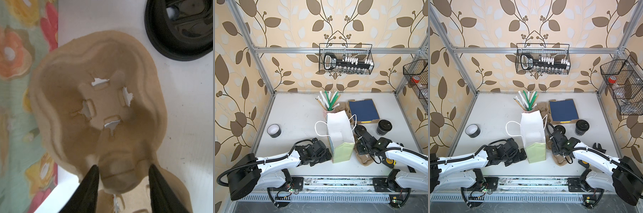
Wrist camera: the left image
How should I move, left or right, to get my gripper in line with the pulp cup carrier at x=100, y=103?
left
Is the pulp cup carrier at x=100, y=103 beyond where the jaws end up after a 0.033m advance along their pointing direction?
yes
